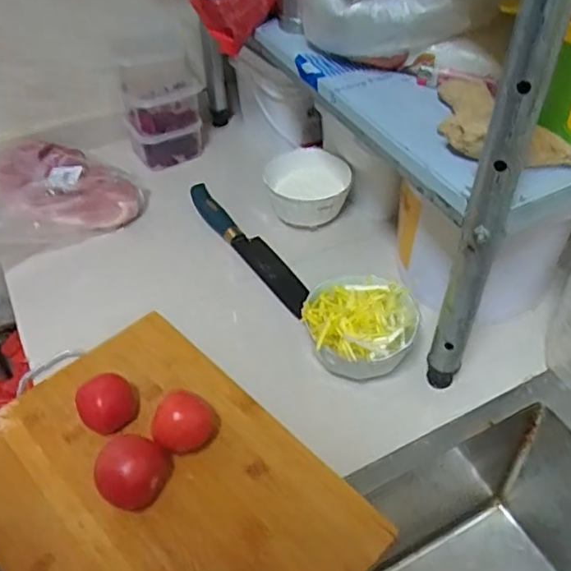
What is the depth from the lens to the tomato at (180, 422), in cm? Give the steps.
Edge pixels: (151, 421), (218, 421)
Actual size across the line of sight ≈ 5.8 cm
Size in pixels = 218 - 151 = 67 px
Focal length ≈ 620 px
Distance = focal length × actual size / size in pixels = 620 × 5.8 / 67 = 53.7 cm
